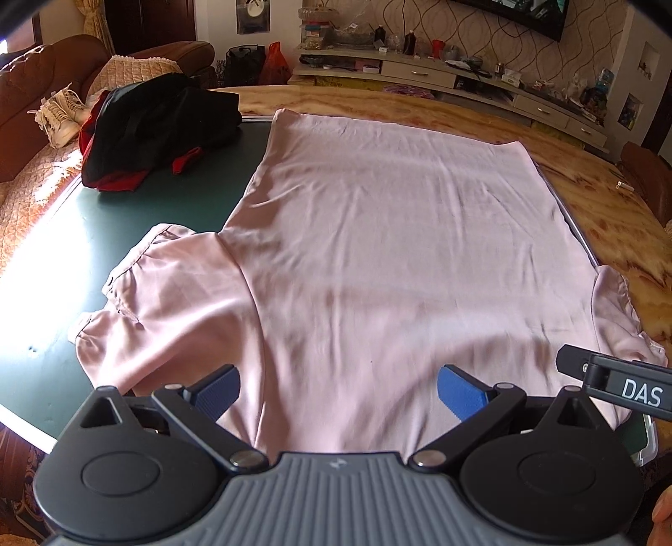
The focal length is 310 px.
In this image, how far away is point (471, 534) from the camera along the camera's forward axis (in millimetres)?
37

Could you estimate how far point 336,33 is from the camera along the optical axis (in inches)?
57.18

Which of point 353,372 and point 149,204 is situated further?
point 149,204

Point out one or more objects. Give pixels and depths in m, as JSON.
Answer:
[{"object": "dark green mat", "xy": [139, 210], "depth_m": 0.341}]

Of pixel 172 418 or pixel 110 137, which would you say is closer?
pixel 172 418

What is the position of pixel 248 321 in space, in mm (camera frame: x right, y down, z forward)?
(-75, 25, 247)

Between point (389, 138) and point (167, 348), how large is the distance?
456mm

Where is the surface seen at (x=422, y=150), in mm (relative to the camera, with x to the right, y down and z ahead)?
(134, -229, 463)

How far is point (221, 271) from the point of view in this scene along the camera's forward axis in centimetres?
27.4

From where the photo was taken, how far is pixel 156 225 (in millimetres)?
327

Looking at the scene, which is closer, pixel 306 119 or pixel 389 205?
pixel 389 205

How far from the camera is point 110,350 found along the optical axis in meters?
0.216

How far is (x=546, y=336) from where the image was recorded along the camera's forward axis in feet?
0.874

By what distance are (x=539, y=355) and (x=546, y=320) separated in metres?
0.052

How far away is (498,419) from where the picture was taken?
0.240ft

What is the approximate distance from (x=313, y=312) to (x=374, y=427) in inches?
4.31

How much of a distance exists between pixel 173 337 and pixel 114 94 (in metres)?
0.427

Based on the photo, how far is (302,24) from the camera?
1419 mm
